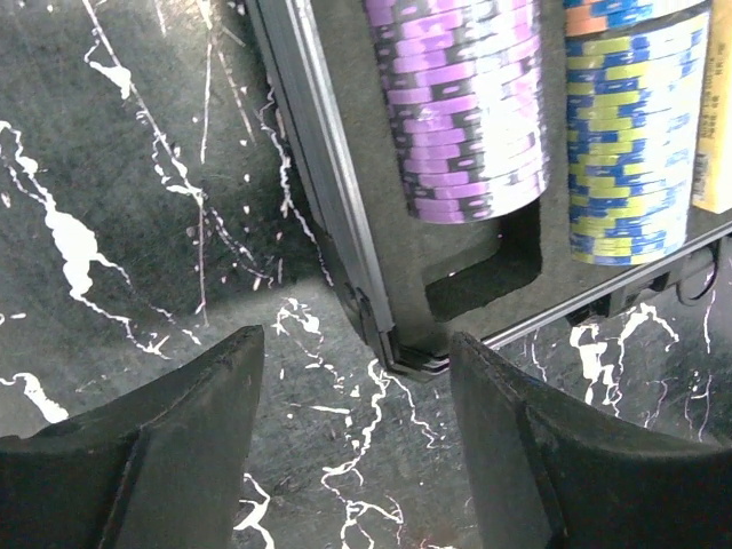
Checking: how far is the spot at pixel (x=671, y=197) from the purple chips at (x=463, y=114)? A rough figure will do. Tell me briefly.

Roughly 3 inches.

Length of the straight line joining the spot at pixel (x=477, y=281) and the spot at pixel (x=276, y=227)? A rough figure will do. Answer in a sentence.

That's roughly 3 inches.

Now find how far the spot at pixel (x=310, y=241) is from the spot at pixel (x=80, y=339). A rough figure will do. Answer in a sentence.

I get 3 inches.

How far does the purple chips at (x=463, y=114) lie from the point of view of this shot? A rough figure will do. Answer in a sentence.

It's 4 inches away.

